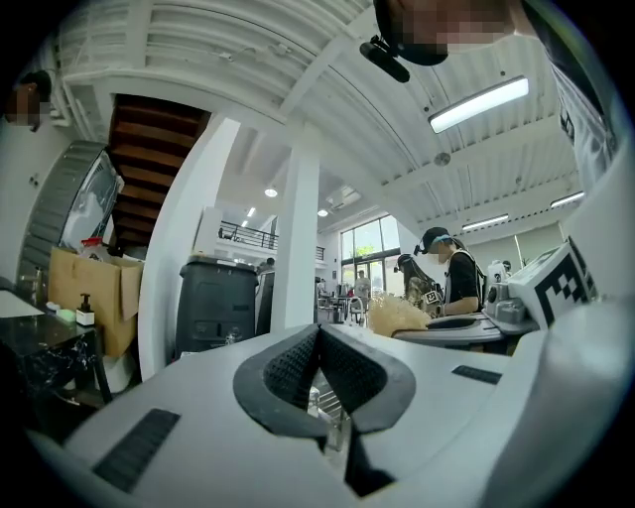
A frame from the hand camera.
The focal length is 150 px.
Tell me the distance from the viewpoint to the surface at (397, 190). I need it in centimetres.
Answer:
228.9 centimetres
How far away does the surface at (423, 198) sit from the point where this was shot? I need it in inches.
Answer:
102.8 inches
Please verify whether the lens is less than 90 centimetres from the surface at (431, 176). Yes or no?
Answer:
no
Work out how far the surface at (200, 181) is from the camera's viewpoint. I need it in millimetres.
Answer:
1208 millimetres
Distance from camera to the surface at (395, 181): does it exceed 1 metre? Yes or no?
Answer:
yes
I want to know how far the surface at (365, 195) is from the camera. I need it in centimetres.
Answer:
231.3 centimetres
